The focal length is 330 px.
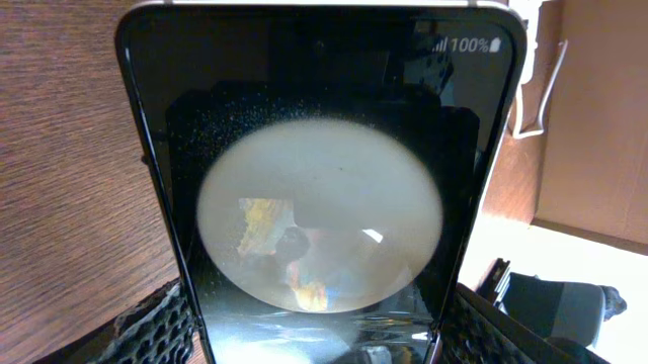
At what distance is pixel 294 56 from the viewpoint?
0.061 metres

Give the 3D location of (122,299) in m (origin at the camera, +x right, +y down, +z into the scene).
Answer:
(-0.083, 0.048, 0.134)

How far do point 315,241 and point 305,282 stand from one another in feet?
0.044

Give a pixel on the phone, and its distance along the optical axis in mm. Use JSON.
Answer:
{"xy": [319, 202], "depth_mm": 74}

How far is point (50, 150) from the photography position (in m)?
0.109

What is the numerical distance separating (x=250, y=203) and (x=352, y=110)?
31mm

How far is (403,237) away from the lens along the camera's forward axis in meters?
0.078

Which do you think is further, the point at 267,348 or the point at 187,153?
the point at 267,348

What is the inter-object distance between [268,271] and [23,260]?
0.091 m

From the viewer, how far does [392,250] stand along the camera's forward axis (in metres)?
0.080

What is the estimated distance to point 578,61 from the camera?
0.644 meters

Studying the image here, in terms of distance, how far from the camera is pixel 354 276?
83mm

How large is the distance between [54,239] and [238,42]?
10.6 centimetres

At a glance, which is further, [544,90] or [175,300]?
[544,90]

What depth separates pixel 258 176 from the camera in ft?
0.234

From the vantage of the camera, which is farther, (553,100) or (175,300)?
(553,100)

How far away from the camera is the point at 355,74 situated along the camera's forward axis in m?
0.062

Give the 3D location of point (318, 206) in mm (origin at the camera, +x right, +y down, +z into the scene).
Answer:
(-1, 5, 74)
